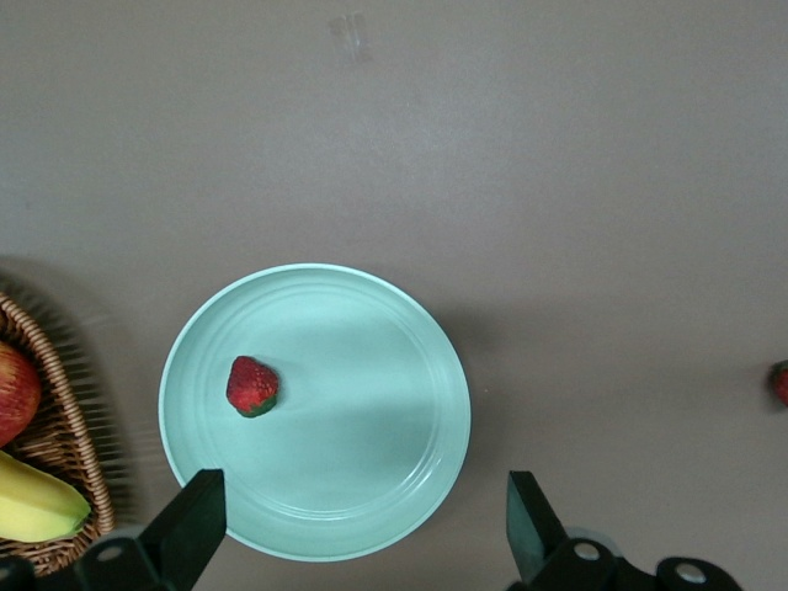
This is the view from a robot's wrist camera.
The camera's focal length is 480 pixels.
Q: Reading this image like a line of Arabic text, which would you reach first, the strawberry at pixel (253,384) or the red apple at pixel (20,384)?
1. the red apple
2. the strawberry
A: 2. the strawberry
Q: From the viewpoint of someone facing the lens, which side is the red apple on when compared to the strawberry at pixel (253,384), left or right?
1. right
2. left
A: 1. right
